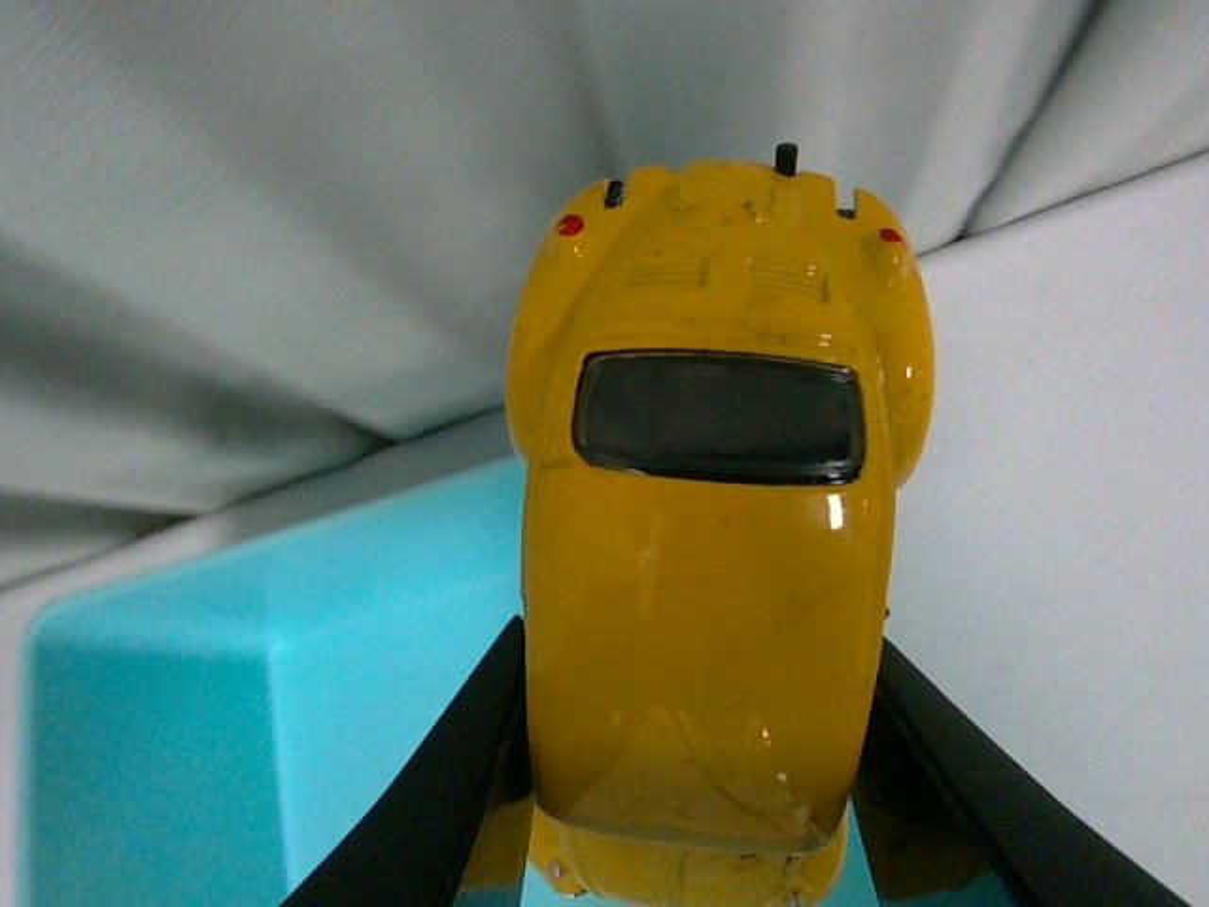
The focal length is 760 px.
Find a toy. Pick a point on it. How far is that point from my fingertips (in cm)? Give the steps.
Where the fingertips would meet: pixel (670, 623), depth ≈ 10.2 cm
Toy: pixel (709, 626), depth ≈ 7.0 cm
Forward = object depth − fingertip depth = 7.0 − 10.2 = -3.2 cm
Right of the fingertips ≈ 0.1 cm
Down from the fingertips ≈ -0.6 cm
Total distance = √(forward² + right² + down²) = √((-3.2)² + 0.1² + (-0.6)²) = 3.3 cm
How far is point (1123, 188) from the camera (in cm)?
29.1
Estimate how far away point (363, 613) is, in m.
0.323
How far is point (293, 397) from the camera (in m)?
0.260
